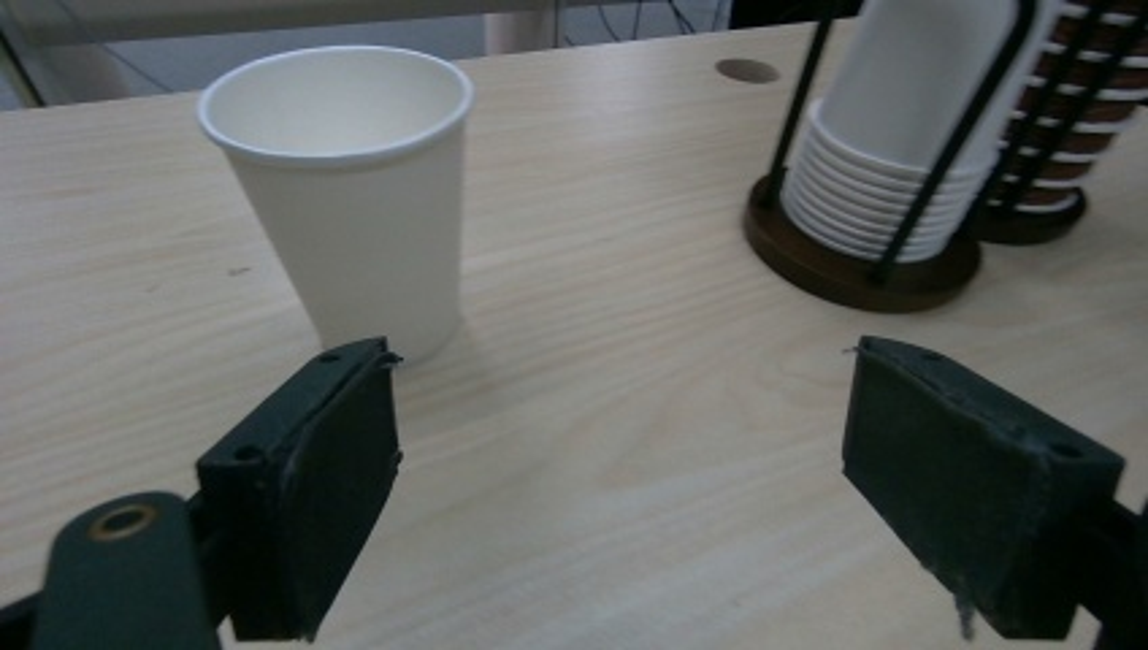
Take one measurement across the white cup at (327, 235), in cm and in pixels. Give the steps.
Actual span ~ 9.8 cm
Opposite edges: (321, 337), (339, 48)
Span in pixels = sqrt((339 - 321)**2 + (337 - 48)**2) = 290 px
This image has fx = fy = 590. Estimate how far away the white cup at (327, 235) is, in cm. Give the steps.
Depth = focal length * actual span / span in pixels = 590 * 9.8 / 290 = 19.9 cm
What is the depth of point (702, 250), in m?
0.27
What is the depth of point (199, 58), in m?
1.86
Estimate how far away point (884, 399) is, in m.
0.08
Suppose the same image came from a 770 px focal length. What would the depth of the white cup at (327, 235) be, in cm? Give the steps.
Depth = focal length * actual span / span in pixels = 770 * 9.8 / 290 = 26.0 cm
